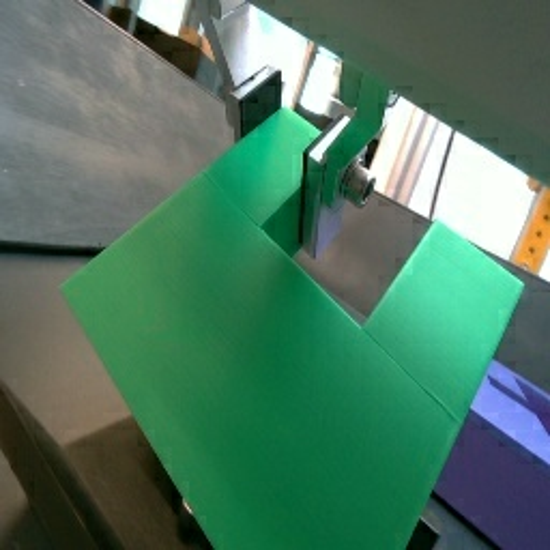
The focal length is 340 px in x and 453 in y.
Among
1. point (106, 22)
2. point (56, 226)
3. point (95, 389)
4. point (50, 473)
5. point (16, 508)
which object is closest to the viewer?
point (50, 473)

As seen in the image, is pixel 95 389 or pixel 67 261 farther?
pixel 67 261

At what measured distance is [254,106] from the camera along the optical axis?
13.1 centimetres

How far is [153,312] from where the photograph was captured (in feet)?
0.324

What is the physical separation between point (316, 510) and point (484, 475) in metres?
0.186

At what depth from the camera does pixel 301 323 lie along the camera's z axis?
0.097 m

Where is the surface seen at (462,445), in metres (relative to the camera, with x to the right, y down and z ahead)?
(0.124, 0.082, 0.212)

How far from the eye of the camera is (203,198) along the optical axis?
117mm

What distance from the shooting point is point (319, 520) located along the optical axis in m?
0.077

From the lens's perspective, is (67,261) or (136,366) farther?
(67,261)

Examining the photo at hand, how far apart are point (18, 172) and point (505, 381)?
1.461 feet

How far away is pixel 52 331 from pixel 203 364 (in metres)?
0.140

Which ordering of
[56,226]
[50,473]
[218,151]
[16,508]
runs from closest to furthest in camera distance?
[50,473], [16,508], [56,226], [218,151]

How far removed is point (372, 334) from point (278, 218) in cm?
4.5

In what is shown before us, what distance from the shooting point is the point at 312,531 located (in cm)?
7.6

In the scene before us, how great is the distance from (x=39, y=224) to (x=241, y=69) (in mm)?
196

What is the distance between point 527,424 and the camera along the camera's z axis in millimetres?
240

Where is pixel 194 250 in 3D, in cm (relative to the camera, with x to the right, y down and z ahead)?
(-2.4, -0.6, 10.8)

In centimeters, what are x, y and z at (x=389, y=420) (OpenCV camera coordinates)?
(3.1, 2.8, 8.5)

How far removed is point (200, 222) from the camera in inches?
4.44

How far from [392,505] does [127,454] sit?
0.348 feet

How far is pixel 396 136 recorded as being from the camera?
60.6 cm

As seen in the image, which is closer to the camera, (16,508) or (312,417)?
(312,417)
